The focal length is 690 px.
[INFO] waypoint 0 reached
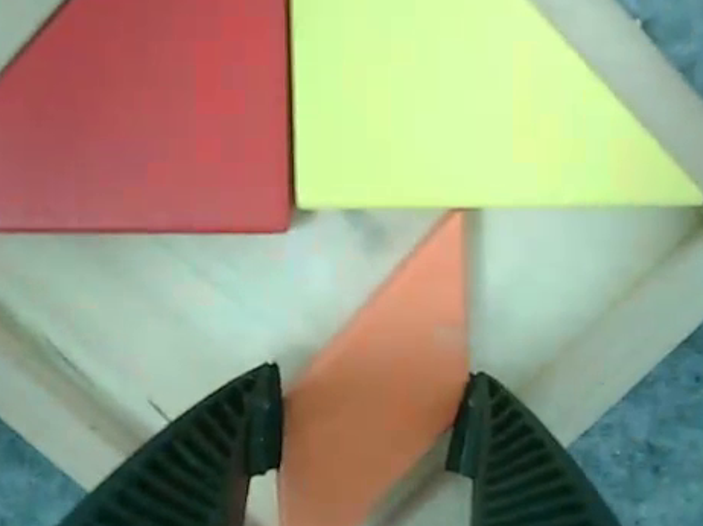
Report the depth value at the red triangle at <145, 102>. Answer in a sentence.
Measured from the camera, the red triangle at <145, 102> is 12cm away.
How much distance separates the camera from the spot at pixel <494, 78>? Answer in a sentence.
Judging by eye, the spot at pixel <494, 78> is 12cm from the camera.
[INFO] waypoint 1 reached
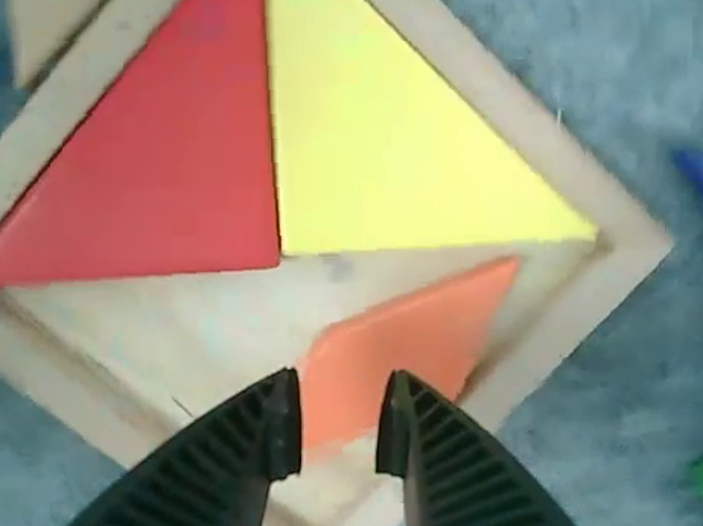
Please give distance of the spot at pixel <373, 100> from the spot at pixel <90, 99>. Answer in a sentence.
The straight-line distance between the spot at pixel <373, 100> and the spot at pixel <90, 99> is 6cm.
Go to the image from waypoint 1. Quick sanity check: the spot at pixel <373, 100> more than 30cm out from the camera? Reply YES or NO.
NO
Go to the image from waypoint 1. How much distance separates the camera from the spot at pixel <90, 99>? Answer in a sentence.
From where the picture was taken, the spot at pixel <90, 99> is about 15cm away.
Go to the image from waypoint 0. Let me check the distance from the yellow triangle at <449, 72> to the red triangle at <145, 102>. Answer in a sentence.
Measured in 3D, the distance from the yellow triangle at <449, 72> to the red triangle at <145, 102> is 5cm.
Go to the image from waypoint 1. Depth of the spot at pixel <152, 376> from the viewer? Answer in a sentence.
The spot at pixel <152, 376> lies at roughly 17cm from the camera.
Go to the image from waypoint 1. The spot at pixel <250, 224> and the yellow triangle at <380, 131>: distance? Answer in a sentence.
The distance of the spot at pixel <250, 224> from the yellow triangle at <380, 131> is about 4cm.
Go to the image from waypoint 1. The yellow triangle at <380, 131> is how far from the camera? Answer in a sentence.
The image puts the yellow triangle at <380, 131> at a depth of 15cm.
